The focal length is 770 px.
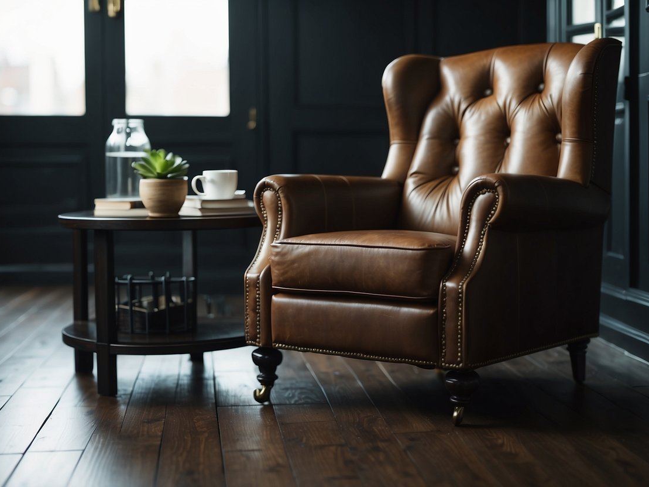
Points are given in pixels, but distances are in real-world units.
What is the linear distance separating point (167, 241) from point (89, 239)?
427 mm

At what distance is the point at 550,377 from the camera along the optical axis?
2326mm

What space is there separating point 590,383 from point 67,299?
2613 millimetres

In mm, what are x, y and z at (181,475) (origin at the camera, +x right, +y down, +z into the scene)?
(-286, 463, 1549)

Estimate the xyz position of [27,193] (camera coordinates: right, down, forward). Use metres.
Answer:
(-1.68, -0.28, 4.38)

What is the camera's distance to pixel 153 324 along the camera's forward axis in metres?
2.31

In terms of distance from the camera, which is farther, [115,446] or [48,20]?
[48,20]

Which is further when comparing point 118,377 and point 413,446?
point 118,377

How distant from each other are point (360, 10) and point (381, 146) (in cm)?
77

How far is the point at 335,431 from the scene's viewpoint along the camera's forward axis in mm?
1823

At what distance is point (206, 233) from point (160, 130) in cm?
64

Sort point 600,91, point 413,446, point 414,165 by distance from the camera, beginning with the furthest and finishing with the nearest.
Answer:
point 414,165
point 600,91
point 413,446

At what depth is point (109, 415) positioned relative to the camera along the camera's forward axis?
1.95 metres

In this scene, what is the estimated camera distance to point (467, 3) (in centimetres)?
442

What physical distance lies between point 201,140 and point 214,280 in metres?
0.80

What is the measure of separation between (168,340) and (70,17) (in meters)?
2.79

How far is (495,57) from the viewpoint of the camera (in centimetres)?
243

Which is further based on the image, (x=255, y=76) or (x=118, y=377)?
(x=255, y=76)

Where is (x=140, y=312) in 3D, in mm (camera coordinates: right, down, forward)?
(-549, 205, 2307)

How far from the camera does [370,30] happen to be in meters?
4.41

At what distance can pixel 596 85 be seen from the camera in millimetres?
2090

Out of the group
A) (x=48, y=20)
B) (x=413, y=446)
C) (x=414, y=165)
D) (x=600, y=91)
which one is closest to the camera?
(x=413, y=446)

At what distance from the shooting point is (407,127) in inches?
100
